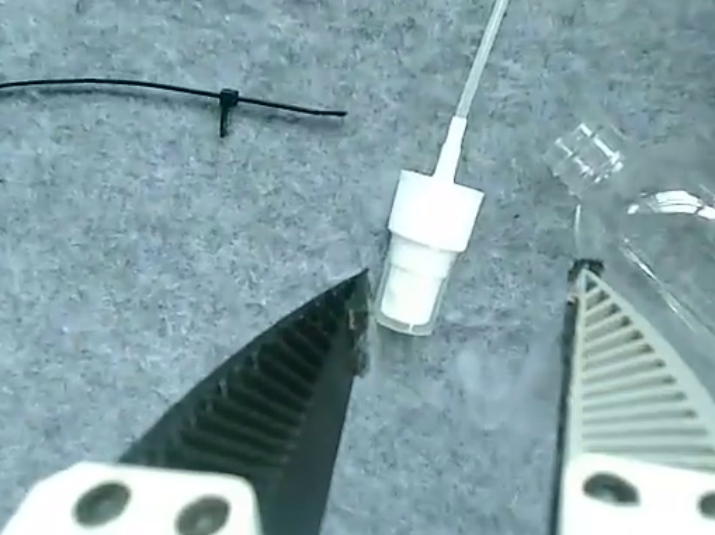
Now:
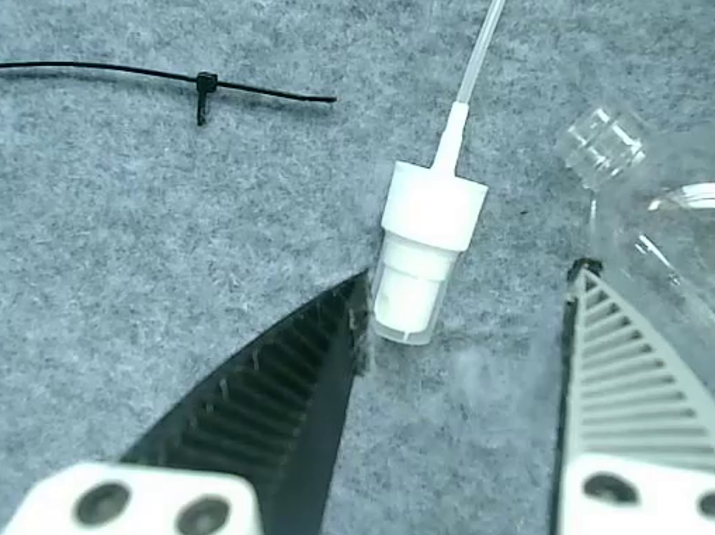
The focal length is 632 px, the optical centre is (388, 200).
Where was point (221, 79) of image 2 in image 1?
[241, 95]
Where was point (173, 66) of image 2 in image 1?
[197, 83]
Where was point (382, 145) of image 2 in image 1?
[388, 155]
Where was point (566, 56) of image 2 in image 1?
[555, 74]
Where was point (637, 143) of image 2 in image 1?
[616, 155]
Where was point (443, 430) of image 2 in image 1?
[444, 414]
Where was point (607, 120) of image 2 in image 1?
[589, 133]
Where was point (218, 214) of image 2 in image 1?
[239, 218]
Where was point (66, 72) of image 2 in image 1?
[99, 88]
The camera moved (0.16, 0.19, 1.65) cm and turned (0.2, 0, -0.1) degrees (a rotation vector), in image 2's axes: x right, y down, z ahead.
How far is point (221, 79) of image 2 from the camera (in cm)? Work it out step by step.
In image 1: (241, 95)
Lens distortion: small
Without the rotation = (241, 95) rotated by (-0.2, 0, 0.1) degrees = (241, 97)
Disparity in x = 241 − 221 = 20 px
Pixels from centre = 241 − 388 = -147 px
Depth = (focal length × move right − pixels from centre × move ahead) ÷ disparity = (632 × 0.16 − (-147) × 1.65) ÷ 20 = (101.12 − (-242.55)) ÷ 20 = 343.67 ÷ 20 = 17.2 cm
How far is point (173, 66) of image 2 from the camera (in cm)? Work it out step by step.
In image 1: (197, 83)
Lens distortion: small
Without the rotation = (197, 83) rotated by (-0.2, 0, 0.1) degrees = (197, 85)
Disparity in x = 197 − 173 = 24 px
Pixels from centre = 197 − 388 = -191 px
Depth = (focal length × move right − pixels from centre × move ahead) ÷ disparity = (632 × 0.16 − (-191) × 1.65) ÷ 24 = (101.12 − (-315.15)) ÷ 24 = 416.27 ÷ 24 = 17.3 cm
